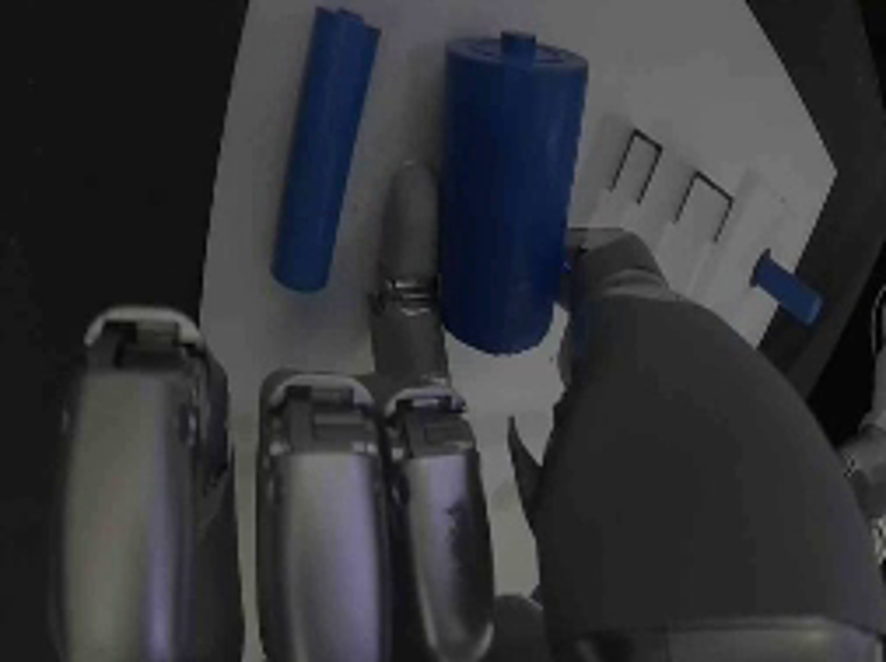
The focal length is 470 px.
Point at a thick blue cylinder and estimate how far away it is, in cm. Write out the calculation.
Pixel: (509, 183)
Edges: (441, 190), (570, 198)
Size in the image = √((570 - 441)² + (198 - 190)²) = 129 px
Actual size ≈ 3.2 cm
Depth = focal length · actual size / size in the image = 470 · 3.2 / 129 = 11.7 cm
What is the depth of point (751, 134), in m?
0.210
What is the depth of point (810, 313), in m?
0.236
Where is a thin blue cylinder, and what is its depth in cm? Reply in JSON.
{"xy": [323, 141], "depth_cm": 9.3}
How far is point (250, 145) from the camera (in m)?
0.098
